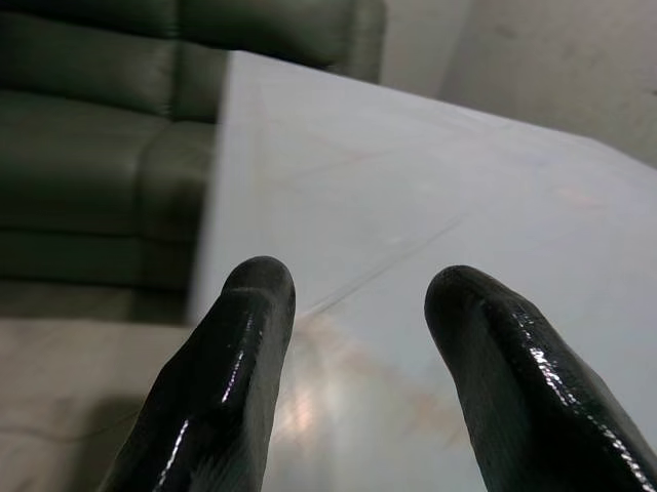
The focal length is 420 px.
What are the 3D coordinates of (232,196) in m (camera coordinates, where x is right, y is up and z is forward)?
(-0.065, 0.030, 0.268)

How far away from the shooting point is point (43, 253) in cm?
91.0

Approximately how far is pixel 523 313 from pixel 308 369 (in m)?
0.106

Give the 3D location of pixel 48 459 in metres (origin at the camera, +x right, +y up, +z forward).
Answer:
(-0.530, -0.403, 0.772)

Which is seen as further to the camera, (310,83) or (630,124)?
(630,124)

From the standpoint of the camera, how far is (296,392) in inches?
6.01

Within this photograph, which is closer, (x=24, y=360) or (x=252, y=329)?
(x=252, y=329)

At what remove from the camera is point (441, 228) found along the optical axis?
1.021 ft

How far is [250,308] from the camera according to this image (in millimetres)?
73

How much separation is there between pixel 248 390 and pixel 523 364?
41mm

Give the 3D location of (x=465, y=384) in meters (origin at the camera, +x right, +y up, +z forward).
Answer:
(0.027, -0.028, 0.084)

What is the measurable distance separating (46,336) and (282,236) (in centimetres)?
94.6

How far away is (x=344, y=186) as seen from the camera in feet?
1.087

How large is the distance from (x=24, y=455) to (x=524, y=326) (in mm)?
1002

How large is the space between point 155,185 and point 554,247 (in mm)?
764

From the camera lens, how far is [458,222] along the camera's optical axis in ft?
1.073

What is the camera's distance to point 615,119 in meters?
0.945

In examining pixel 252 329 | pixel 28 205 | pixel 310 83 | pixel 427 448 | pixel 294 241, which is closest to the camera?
pixel 252 329

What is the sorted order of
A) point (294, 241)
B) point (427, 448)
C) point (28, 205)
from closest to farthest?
point (427, 448), point (294, 241), point (28, 205)

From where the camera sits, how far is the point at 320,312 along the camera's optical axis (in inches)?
7.64

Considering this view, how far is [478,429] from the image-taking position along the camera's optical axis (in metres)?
0.077

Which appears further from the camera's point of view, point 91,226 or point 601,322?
point 91,226

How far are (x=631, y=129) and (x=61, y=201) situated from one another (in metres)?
1.210
